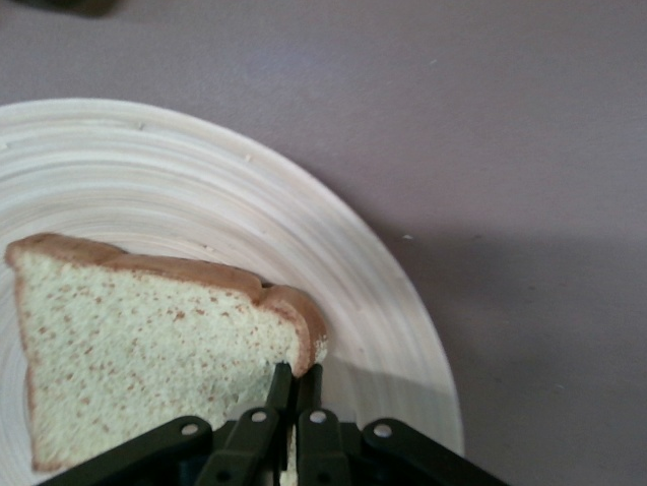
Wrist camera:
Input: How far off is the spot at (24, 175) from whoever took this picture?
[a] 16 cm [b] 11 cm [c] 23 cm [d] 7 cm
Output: a
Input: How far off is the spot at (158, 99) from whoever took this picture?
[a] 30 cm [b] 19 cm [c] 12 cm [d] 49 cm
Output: b
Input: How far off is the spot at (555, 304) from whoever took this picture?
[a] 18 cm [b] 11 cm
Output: a
